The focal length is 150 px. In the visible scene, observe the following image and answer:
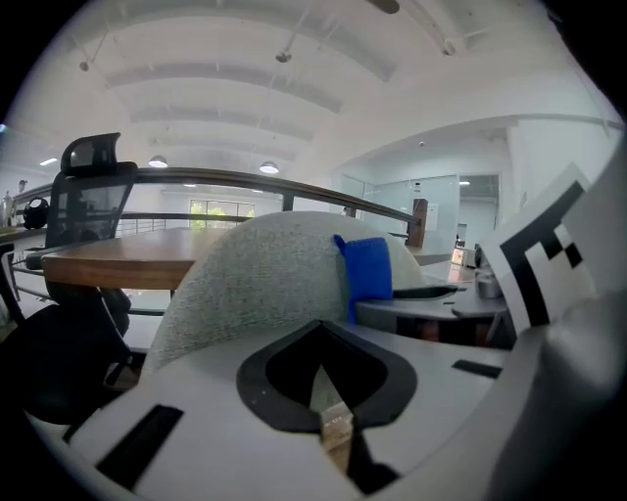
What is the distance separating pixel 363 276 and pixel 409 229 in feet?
5.61

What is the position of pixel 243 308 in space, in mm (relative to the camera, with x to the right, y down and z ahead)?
(-49, 40, 89)

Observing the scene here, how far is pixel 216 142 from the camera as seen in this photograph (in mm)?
3395

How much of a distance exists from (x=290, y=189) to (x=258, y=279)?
757mm

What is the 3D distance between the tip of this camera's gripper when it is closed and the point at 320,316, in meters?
0.01

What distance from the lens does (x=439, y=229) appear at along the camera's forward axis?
2.74 meters

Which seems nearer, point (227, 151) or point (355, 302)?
point (355, 302)

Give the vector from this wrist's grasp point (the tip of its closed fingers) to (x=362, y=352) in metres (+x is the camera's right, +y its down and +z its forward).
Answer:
(0.016, 0.000, -0.045)

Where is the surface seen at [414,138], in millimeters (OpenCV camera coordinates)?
(1311, -1486, 1483)

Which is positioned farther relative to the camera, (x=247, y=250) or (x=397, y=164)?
(x=397, y=164)

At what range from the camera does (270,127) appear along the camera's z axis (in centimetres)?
323.5

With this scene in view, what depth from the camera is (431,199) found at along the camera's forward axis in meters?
2.86

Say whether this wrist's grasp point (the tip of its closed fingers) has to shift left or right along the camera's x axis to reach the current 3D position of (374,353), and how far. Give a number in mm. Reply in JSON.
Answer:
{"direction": "right", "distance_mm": 20}

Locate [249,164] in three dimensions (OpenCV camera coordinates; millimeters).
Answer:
(-2461, -3084, 4694)

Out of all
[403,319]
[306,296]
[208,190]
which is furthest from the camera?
[208,190]

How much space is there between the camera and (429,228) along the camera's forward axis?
9.612ft

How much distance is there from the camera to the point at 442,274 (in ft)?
8.64

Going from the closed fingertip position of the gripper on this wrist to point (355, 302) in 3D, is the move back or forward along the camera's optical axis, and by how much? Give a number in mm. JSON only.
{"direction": "forward", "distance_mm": 26}

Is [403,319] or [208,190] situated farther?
[208,190]

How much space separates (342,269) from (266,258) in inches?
2.90

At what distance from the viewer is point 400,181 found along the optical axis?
11.546 ft

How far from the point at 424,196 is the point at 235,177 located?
12.893 ft

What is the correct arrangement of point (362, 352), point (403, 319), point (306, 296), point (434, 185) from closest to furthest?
point (362, 352), point (403, 319), point (306, 296), point (434, 185)

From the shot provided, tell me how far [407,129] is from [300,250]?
8.025 ft

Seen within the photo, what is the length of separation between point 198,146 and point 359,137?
15.590ft

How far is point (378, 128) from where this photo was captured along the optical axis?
6.182ft

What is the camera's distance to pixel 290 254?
117 mm
